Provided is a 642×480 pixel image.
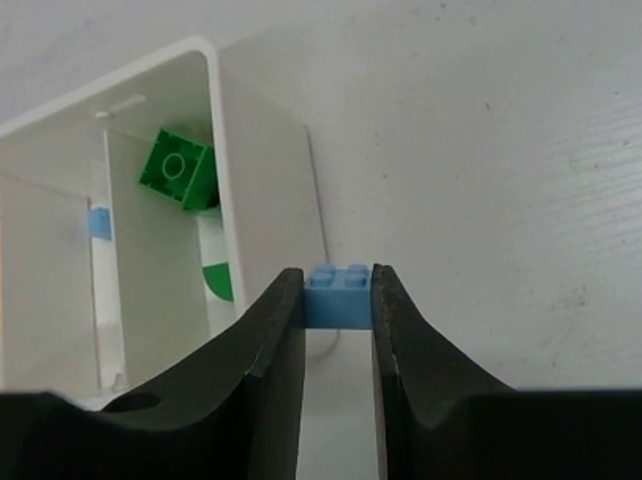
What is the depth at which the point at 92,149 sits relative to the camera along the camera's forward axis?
337 mm

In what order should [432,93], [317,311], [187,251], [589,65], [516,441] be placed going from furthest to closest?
1. [187,251]
2. [432,93]
3. [589,65]
4. [317,311]
5. [516,441]

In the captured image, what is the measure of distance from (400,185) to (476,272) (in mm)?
57

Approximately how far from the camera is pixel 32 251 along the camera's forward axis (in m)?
0.362

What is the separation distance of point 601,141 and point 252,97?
0.502ft

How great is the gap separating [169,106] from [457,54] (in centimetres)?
14.0

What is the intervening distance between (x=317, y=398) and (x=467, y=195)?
12.5 centimetres

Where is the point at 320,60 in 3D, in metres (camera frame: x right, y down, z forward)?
(0.000, -0.097, 0.334)

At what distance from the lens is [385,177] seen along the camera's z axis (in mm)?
308

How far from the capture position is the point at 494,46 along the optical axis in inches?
11.25

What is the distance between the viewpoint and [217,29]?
1.229 feet

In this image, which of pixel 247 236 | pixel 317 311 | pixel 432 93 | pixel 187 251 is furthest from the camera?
pixel 187 251

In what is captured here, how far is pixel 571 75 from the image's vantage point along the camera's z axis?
26.6 centimetres

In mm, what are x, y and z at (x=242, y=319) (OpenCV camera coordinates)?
(-13, 14, 111)

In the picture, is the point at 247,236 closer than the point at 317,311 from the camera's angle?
No

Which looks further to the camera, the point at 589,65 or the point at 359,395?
the point at 359,395

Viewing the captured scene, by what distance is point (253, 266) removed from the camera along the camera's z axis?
0.242 m

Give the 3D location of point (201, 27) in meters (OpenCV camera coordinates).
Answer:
(-0.073, -0.131, 0.382)

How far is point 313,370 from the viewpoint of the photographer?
0.319 m

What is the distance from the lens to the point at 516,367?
0.268 metres

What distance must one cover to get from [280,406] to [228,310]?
0.250 m

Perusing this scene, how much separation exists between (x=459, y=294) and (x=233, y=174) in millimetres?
117

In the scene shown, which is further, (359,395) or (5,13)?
(5,13)
